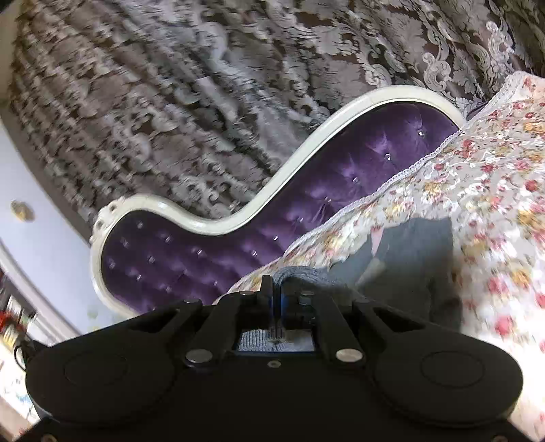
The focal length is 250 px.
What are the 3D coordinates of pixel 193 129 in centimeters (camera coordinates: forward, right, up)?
(62.4, -22.1, 25.2)

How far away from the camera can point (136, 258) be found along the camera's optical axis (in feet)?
2.668

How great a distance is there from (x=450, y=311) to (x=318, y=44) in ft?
1.844

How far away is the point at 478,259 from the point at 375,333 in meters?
0.273

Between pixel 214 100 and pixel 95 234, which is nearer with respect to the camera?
pixel 214 100

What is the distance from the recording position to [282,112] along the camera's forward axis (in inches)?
22.62

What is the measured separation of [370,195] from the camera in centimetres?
57.3

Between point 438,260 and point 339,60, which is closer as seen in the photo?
point 438,260

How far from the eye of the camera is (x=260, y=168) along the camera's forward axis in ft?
2.252

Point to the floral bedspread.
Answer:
(494, 190)

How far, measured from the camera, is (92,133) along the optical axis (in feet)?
2.410

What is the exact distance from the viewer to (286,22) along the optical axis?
1.421ft

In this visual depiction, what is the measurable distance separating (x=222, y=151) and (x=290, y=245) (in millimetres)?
319

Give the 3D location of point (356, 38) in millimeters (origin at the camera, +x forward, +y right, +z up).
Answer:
(450, 186, 428)

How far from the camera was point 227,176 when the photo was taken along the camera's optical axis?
2.552ft

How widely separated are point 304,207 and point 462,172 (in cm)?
39.5

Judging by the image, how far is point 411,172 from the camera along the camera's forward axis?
49.3 cm
